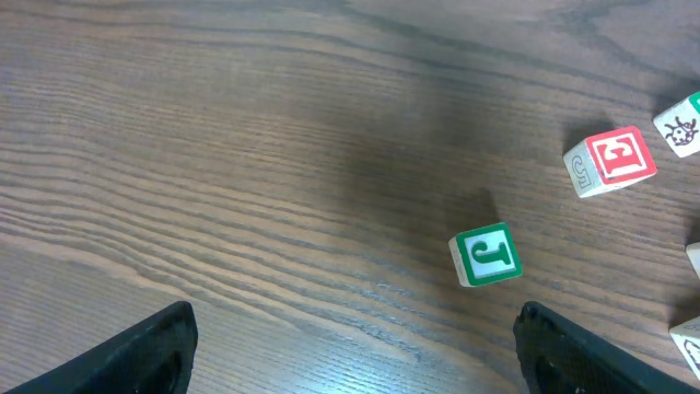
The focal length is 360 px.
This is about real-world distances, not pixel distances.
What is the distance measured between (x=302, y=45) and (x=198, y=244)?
16.9 cm

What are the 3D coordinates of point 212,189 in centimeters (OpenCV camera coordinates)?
(-10.2, -0.6, 25.8)

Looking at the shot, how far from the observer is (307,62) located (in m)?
0.272

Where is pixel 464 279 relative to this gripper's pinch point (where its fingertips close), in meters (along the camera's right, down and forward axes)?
(0.066, 0.014, 0.110)

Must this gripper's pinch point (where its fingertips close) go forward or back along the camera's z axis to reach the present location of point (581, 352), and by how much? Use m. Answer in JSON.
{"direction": "back", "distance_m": 0.028}

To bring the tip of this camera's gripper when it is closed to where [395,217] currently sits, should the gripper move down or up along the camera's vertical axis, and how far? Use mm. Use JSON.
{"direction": "up", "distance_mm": 21}

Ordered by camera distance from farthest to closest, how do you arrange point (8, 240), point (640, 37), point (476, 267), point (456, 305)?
1. point (8, 240)
2. point (640, 37)
3. point (456, 305)
4. point (476, 267)

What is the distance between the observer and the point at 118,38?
0.302m

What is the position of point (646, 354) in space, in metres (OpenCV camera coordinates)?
(0.168, 0.089, 0.201)

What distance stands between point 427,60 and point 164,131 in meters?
0.207

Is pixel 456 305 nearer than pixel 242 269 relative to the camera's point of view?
Yes

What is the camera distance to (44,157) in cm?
28.4

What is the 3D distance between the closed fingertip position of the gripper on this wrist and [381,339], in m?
0.139

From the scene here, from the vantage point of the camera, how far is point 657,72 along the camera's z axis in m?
0.235

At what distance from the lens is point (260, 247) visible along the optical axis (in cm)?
24.4

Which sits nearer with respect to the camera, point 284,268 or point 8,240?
point 284,268

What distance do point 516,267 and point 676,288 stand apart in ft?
0.338

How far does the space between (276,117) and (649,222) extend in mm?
255

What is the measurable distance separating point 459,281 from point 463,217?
4.1cm

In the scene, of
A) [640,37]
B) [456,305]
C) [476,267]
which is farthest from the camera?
[640,37]

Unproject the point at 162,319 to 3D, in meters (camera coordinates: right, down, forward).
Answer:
(-0.045, 0.029, 0.083)

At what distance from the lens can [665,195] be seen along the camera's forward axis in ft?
0.715

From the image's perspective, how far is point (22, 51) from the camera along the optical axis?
0.312 metres

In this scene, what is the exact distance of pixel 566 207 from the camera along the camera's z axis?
224 mm

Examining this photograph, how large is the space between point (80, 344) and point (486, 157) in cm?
30.8

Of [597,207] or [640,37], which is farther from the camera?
[640,37]

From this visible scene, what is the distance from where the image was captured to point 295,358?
0.739ft
